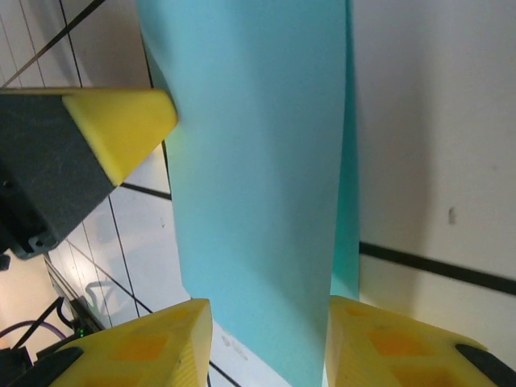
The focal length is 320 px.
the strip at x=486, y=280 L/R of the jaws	Right.
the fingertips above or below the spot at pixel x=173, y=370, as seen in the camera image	Above.
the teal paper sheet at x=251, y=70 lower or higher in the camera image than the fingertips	Higher.
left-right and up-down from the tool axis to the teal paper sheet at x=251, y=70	Left 0.2 inches / up 2.5 inches.
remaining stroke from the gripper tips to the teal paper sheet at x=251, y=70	1.5 inches.
